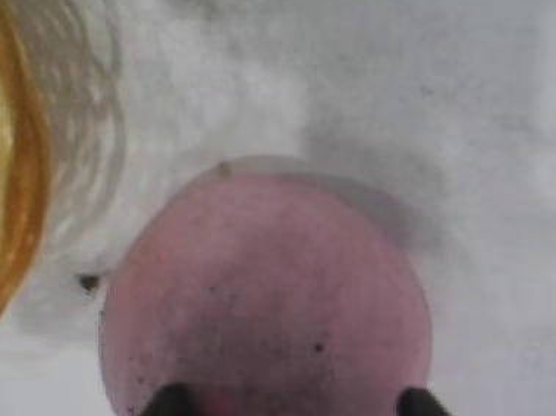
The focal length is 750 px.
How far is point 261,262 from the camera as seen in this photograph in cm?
12.1

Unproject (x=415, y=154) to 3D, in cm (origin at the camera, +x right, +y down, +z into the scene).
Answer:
(2.7, -1.1, 14.9)

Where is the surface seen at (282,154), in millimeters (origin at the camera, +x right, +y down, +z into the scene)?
(1, -11, 153)

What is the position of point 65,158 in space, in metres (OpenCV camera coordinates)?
(-0.044, -0.010, 0.159)

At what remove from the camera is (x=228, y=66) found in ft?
0.495

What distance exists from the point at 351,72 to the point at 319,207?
0.030 m

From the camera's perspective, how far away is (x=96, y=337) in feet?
0.555

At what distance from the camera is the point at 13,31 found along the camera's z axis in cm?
12.0

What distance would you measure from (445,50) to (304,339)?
6.4 cm

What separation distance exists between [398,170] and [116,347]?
0.211 ft

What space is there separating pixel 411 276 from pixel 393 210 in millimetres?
14

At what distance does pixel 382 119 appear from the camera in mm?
149

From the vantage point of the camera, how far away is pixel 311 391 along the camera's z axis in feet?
0.383

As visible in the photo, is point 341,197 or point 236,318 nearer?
point 236,318

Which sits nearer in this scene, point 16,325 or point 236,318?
point 236,318

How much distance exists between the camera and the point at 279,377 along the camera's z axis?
11.6 centimetres

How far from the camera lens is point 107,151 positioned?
6.21 inches

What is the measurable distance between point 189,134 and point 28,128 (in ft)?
0.127

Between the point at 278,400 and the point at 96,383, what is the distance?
7.1 centimetres

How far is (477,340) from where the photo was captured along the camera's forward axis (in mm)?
157
